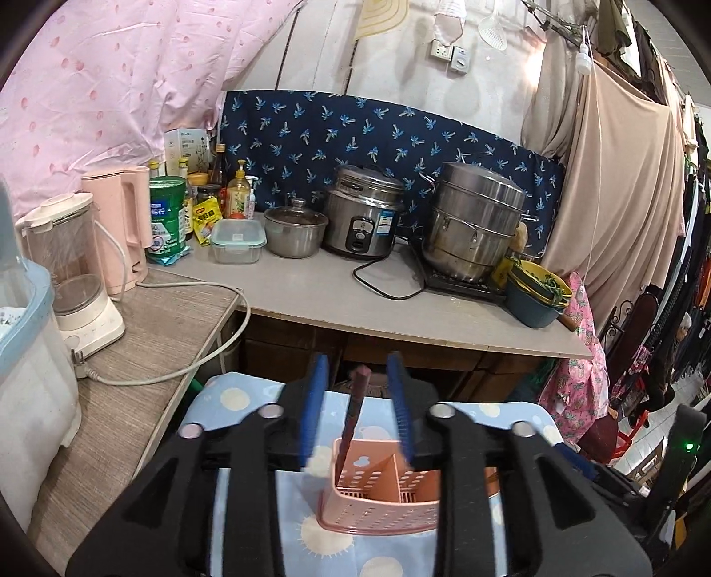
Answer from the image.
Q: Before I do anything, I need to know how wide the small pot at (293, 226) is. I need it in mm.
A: 174 millimetres.
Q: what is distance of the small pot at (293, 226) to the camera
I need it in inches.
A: 27.9 inches.
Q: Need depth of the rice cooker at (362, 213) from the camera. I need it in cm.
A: 75.4 centimetres.
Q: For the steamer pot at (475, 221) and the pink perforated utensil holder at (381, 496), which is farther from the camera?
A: The steamer pot.
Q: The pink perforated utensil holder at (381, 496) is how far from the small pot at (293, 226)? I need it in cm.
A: 64.7 centimetres.
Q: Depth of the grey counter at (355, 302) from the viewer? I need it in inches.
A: 24.9 inches.
